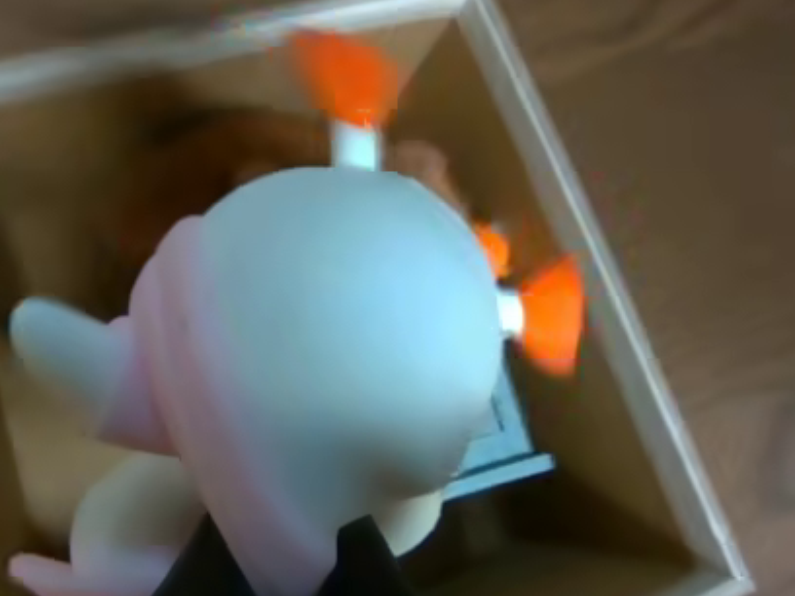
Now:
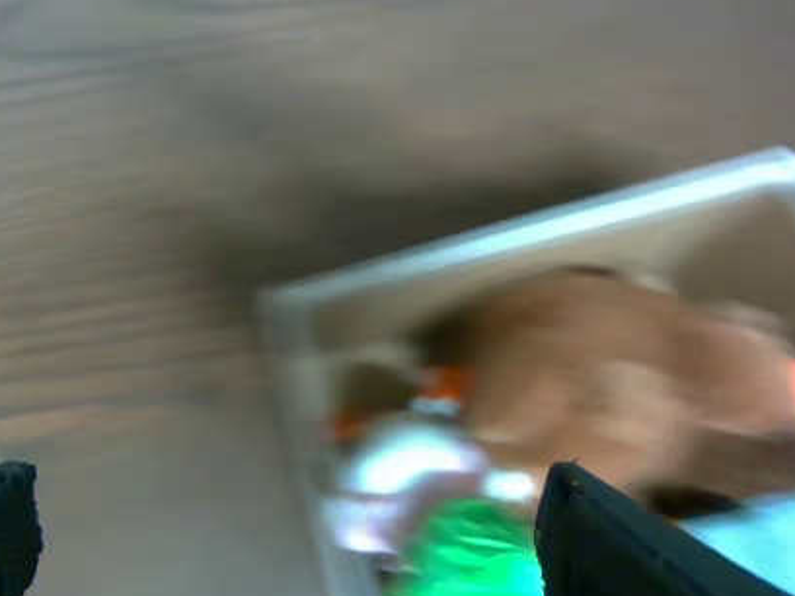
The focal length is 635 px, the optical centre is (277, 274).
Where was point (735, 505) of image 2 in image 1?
hidden
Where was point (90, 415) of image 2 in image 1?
out of view
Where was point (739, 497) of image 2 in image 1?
hidden
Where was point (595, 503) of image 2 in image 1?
on the gripper
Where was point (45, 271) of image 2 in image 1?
out of view
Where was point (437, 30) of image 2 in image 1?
out of view
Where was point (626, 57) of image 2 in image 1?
out of view
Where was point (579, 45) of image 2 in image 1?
out of view
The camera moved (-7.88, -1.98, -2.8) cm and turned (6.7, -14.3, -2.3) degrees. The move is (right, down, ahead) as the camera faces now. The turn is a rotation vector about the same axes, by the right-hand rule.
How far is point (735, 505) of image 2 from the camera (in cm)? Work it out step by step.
Match in image 1: hidden, so can't triangulate
Estimated depth: about 20.2 cm
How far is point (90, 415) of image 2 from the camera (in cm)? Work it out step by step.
Match in image 1: out of view, so can't triangulate
Estimated depth: about 29.3 cm
